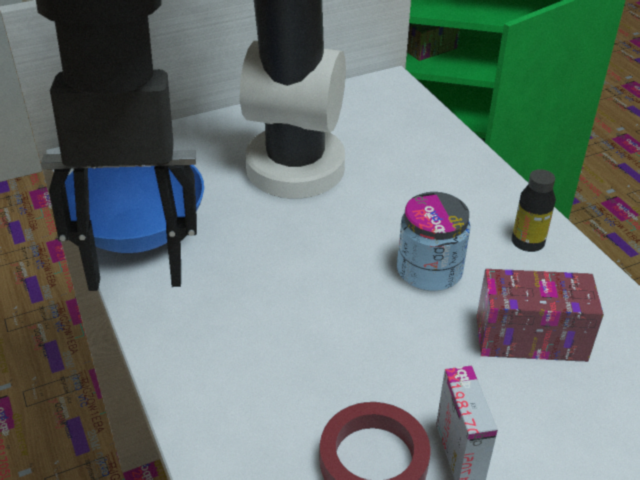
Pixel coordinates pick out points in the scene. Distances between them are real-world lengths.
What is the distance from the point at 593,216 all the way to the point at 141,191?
65.32 inches

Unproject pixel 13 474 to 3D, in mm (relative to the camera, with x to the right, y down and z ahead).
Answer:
(-648, 496, 1764)

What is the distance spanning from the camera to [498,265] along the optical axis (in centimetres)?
104.0

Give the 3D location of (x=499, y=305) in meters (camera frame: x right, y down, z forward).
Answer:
(0.189, 0.069, 0.880)

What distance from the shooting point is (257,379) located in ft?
2.958

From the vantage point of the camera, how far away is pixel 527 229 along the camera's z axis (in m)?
1.038

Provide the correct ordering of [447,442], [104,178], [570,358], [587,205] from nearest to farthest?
1. [447,442]
2. [570,358]
3. [104,178]
4. [587,205]

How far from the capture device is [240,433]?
849 mm

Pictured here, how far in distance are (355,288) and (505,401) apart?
0.228m

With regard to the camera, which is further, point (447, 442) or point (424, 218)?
point (424, 218)

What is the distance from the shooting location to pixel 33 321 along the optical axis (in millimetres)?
2098

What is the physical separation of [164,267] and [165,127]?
18.05 inches

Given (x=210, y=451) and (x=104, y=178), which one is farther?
(x=104, y=178)

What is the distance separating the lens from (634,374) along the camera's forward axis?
909 mm

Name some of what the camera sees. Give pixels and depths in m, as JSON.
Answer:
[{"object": "bottle", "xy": [534, 212], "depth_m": 1.018}, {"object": "box", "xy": [538, 315], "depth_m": 0.879}]

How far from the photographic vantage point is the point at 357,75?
1396 millimetres

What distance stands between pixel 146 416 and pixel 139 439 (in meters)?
0.908

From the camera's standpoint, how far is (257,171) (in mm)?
1133
